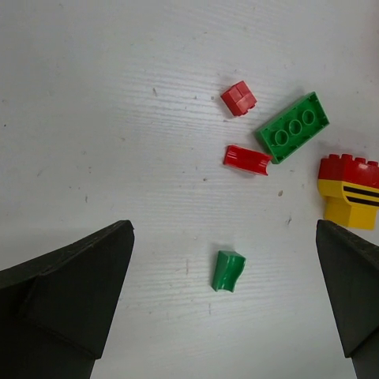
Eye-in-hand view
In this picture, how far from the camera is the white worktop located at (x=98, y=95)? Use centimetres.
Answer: The depth is 20.5cm.
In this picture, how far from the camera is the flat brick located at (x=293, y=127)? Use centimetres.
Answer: The depth is 25.9cm.
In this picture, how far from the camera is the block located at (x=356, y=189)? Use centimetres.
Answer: The depth is 26.6cm.
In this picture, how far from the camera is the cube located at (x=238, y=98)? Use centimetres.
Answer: The depth is 23.1cm.
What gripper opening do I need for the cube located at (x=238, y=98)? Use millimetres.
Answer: Roughly 22mm.
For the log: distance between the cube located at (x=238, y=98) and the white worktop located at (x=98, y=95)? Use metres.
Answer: Somewhere around 0.098m.
